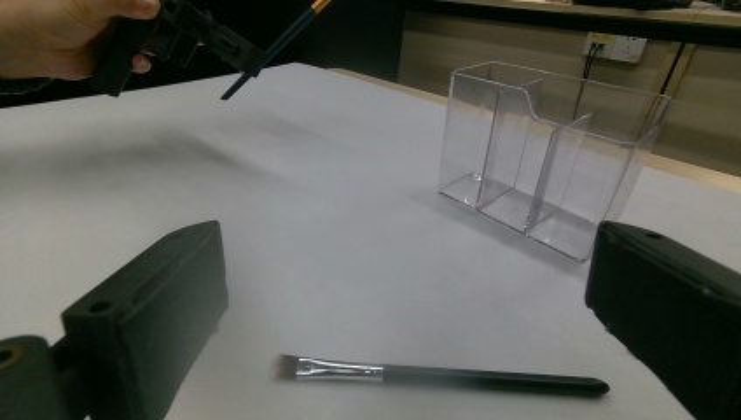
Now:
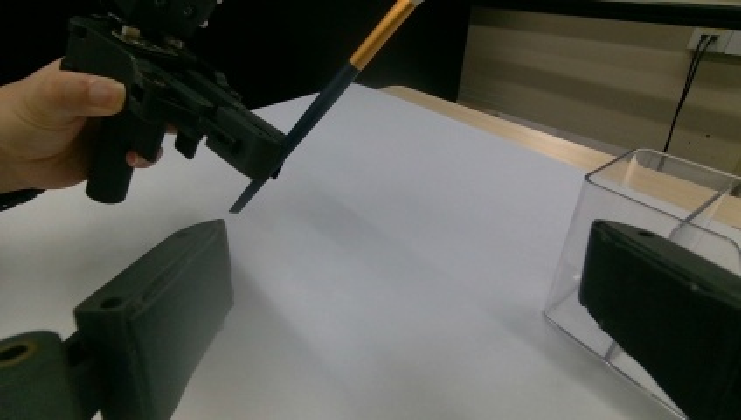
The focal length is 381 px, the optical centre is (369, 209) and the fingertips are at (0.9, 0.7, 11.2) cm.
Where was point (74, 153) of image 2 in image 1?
[86, 52]
